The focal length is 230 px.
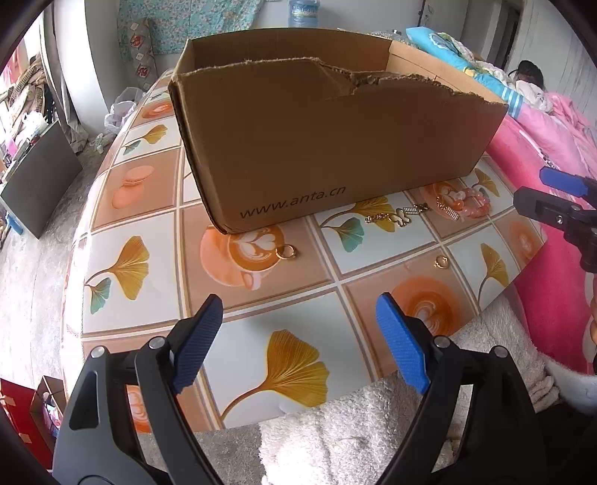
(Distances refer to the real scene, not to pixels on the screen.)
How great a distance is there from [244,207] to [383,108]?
103 mm

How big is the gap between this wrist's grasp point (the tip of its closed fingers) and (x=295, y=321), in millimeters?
16

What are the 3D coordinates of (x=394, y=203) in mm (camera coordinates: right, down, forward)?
(84, -30, 190)

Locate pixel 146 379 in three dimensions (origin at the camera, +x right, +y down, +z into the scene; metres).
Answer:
(-0.049, 0.045, 0.050)

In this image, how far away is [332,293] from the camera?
14.3 cm

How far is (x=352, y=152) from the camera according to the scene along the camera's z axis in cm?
13.3

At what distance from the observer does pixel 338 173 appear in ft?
0.478

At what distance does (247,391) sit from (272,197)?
0.119m

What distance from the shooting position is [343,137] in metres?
0.120

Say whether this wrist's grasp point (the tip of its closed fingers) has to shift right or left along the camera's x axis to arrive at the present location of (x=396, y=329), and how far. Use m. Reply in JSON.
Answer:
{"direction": "right", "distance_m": 0.042}

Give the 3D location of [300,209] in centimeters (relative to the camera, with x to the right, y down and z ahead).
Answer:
(0.0, -2.0, 16.4)

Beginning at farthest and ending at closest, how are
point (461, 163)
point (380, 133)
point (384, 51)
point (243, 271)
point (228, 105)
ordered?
1. point (384, 51)
2. point (461, 163)
3. point (243, 271)
4. point (380, 133)
5. point (228, 105)

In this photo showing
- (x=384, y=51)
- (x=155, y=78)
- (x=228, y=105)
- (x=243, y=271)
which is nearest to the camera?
(x=228, y=105)

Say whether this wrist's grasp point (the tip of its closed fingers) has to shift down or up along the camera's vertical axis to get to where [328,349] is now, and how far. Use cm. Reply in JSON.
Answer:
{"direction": "down", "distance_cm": 3.1}

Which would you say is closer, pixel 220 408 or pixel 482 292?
pixel 220 408

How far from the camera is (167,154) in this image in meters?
0.212

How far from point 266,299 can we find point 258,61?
127 mm

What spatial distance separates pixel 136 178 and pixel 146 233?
8.1 cm

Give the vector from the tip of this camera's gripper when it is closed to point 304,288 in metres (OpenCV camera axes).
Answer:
(0.003, -0.002, 0.013)

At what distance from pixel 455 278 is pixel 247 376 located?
0.167m

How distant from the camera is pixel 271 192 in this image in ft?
0.455

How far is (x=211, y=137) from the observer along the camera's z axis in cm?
9.2

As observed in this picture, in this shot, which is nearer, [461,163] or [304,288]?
[304,288]

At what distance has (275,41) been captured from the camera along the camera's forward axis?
0.213 meters

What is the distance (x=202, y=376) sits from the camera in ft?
0.351

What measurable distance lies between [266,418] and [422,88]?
21.1cm
